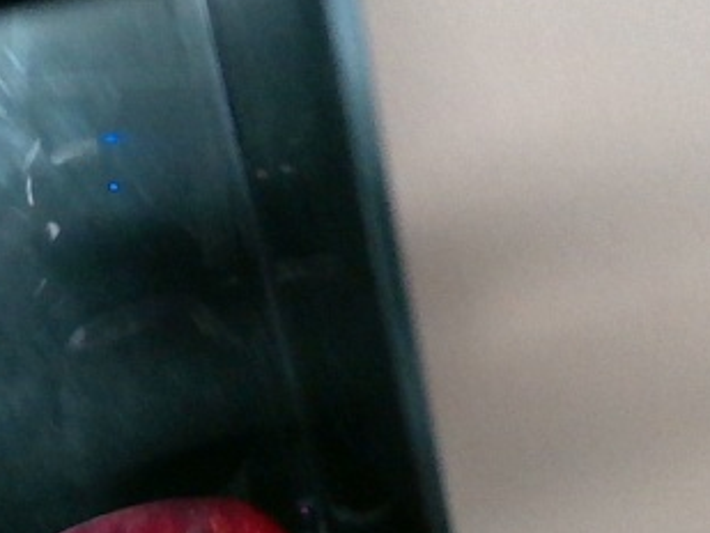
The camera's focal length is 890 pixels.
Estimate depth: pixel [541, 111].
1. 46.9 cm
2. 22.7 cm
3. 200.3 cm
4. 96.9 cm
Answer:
2
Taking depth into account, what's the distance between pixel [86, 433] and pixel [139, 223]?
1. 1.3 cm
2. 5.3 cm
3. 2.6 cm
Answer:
2
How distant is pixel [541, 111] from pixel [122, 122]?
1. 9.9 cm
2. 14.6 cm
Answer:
1
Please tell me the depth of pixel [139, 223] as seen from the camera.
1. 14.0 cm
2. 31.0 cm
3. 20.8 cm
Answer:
3
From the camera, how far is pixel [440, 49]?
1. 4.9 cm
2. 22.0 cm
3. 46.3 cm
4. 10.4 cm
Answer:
2
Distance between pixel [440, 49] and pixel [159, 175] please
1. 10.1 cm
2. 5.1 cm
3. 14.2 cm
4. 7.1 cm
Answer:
4
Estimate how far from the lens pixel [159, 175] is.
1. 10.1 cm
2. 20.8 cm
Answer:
2
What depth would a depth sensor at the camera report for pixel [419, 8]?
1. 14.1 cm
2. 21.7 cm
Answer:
2
